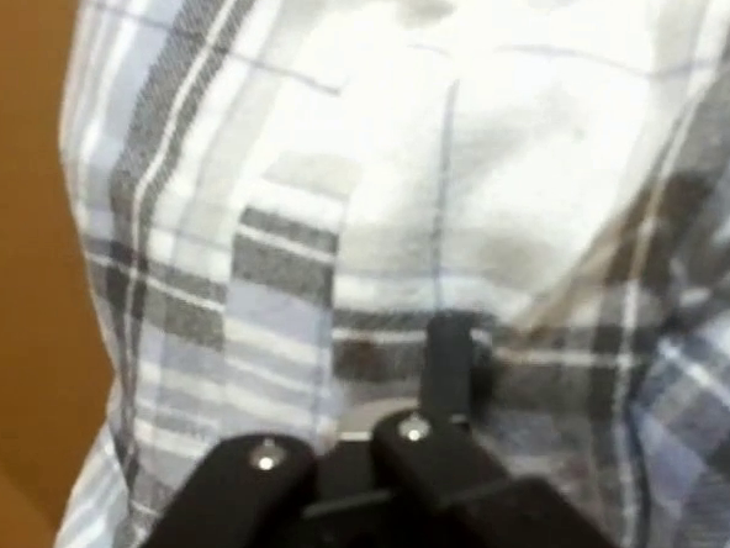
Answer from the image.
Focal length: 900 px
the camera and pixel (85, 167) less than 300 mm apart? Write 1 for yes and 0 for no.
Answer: 1
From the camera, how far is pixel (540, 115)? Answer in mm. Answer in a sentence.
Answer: Measured from the camera, pixel (540, 115) is 154 mm away.
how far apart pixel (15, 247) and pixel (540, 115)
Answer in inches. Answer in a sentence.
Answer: The actual distance between pixel (15, 247) and pixel (540, 115) is close to 13.6 in.
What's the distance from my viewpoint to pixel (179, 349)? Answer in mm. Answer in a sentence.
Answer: In this image, the depth of pixel (179, 349) is roughly 206 mm.
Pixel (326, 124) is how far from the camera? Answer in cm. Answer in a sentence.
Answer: Pixel (326, 124) lies at roughly 18.9 cm from the camera.
